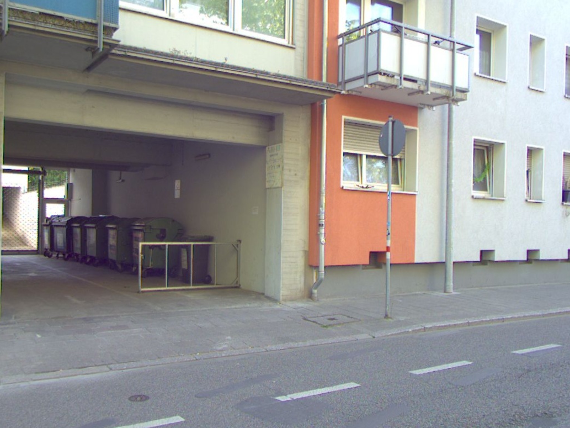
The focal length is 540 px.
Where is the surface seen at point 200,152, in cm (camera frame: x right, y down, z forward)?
(-204, -142, 1284)

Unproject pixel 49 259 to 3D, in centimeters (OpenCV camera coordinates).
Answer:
(-733, 135, 1616)

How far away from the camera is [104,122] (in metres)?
8.64

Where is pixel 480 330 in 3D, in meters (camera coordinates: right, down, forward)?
(2.87, 1.67, 8.46)

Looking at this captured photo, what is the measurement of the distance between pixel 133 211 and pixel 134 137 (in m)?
3.30

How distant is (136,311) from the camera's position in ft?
26.9

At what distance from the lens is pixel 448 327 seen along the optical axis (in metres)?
8.68

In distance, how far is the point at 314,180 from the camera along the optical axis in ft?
34.0

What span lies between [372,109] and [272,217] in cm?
308

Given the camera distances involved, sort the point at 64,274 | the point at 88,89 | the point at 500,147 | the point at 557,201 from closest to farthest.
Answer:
the point at 88,89 < the point at 64,274 < the point at 500,147 < the point at 557,201

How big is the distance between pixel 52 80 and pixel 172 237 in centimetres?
585

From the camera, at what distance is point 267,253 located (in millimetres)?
10405

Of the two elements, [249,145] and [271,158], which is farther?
[249,145]

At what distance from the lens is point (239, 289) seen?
1061 cm

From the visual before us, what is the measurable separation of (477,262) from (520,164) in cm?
272

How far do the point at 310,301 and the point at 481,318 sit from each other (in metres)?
2.88

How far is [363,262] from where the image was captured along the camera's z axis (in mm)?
11580

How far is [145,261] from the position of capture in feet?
42.3

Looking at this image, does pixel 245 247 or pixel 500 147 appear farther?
pixel 500 147

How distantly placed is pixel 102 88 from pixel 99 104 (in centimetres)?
25

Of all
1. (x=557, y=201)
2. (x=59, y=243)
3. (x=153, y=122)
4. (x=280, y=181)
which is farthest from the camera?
(x=59, y=243)

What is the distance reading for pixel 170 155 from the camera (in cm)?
1433

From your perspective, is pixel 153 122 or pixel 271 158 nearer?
pixel 153 122
